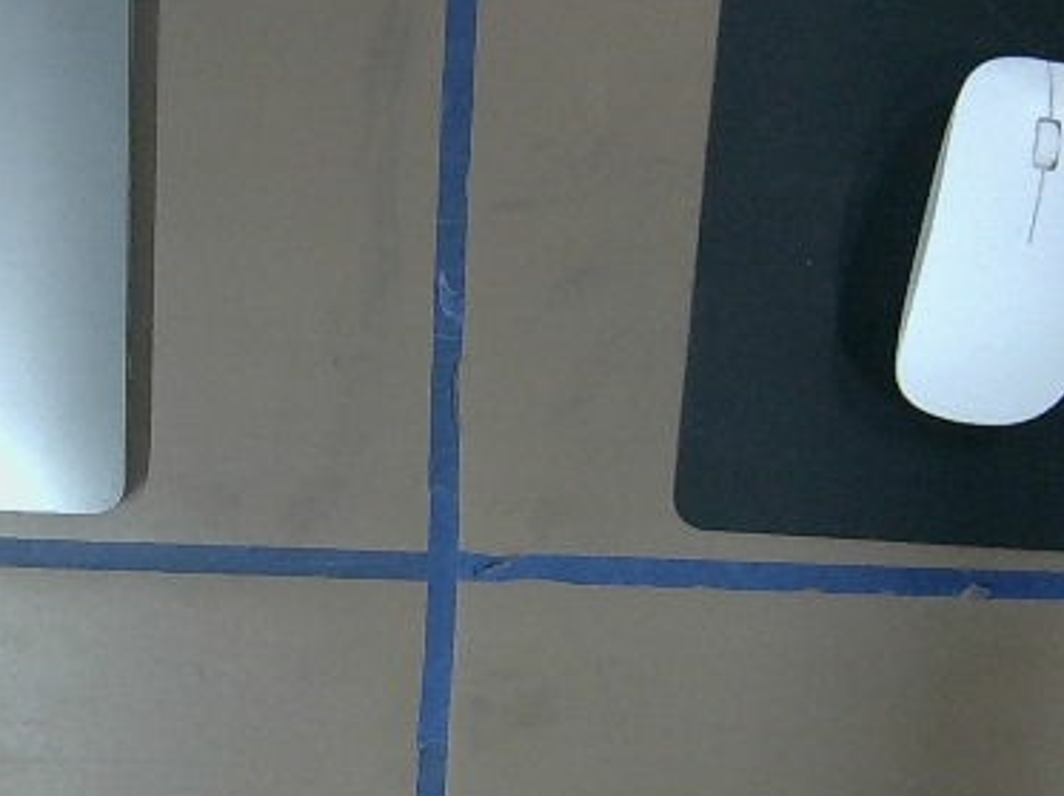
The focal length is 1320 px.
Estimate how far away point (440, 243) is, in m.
0.43
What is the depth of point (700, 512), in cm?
44.0
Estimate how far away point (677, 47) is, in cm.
41.9
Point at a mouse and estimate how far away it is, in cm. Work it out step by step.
Location: (1036, 155)
Endpoints: (978, 424), (1059, 65)
Apparent size = sqrt((1059 - 978)^2 + (424 - 65)^2) = 368 px
Physical size ≈ 11.2 cm
Depth = focal length * physical size / apparent size = 1320 * 11.2 / 368 = 40.2 cm
